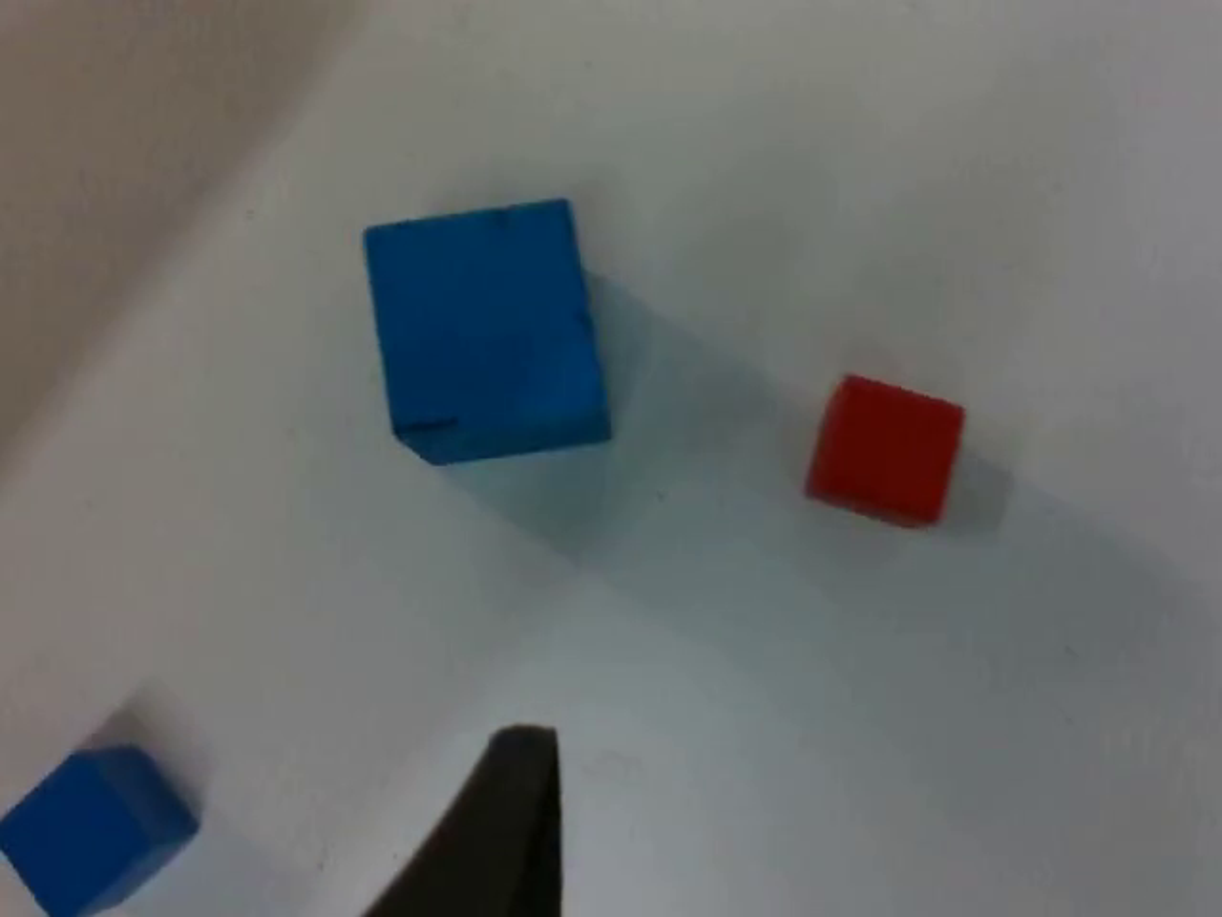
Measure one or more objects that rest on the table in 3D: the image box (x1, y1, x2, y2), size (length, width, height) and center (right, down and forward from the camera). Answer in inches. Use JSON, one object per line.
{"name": "blue cube", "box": [365, 201, 611, 464], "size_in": [2.0, 1.9, 2.1], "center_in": [-1.1, -1.0, 11.2]}

